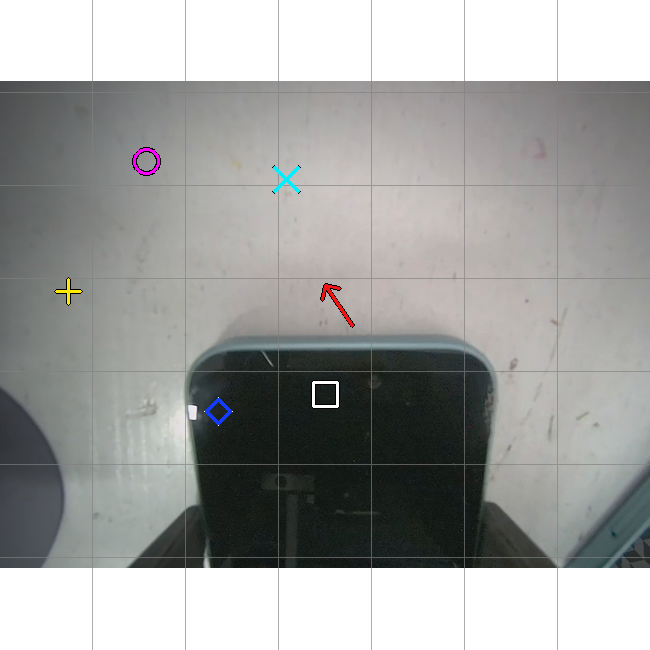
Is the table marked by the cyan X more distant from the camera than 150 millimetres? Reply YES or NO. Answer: NO.
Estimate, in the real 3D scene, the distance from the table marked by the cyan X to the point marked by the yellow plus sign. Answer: About 60 millimetres, straight-line.
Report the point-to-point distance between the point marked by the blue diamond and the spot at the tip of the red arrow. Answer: Around 39 millimetres, point to point.
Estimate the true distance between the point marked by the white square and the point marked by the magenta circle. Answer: Estimated: 64 millimetres.
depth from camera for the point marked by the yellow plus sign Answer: 82 millimetres from the camera.
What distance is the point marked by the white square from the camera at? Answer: Roughly 77 millimetres.
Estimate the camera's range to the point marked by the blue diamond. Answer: Maybe 78 millimetres.
